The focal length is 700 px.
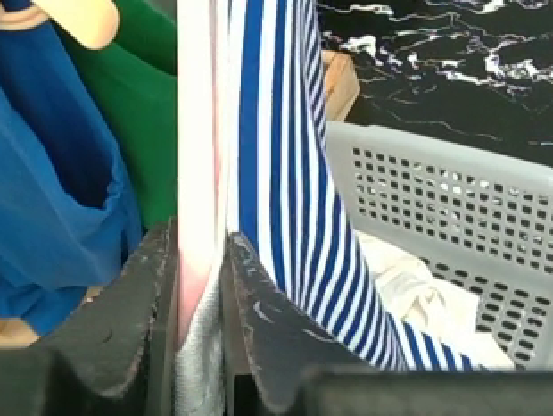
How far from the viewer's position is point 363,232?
635mm

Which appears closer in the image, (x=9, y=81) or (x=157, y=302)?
(x=157, y=302)

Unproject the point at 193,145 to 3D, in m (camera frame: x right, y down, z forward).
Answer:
(-0.016, -0.012, 0.130)

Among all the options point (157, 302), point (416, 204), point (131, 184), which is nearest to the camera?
point (157, 302)

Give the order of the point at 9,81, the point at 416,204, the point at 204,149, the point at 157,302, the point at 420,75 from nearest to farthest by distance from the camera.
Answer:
the point at 157,302
the point at 204,149
the point at 9,81
the point at 416,204
the point at 420,75

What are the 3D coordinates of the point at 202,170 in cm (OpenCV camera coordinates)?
(-1.4, -0.7, 12.8)

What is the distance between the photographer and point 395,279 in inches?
19.48

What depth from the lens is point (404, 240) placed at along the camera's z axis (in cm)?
61.0

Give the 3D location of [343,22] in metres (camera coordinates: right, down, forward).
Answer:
(0.075, -0.210, 0.781)

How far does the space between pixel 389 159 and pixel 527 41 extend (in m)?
0.24

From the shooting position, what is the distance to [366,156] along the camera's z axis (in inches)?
22.37

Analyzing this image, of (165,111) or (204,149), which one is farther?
(165,111)

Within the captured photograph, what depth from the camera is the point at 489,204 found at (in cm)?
53.3

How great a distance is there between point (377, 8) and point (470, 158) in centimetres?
32.4

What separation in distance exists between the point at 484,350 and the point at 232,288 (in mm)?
446

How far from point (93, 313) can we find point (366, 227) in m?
0.54

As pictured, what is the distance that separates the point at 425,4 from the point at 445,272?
0.32 m

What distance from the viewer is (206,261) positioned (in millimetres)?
123

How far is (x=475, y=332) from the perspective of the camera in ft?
1.74

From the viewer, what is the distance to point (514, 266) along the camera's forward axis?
56.4 cm

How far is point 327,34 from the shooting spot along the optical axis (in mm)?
778

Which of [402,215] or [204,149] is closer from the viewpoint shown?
[204,149]

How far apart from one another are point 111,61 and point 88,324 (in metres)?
0.32
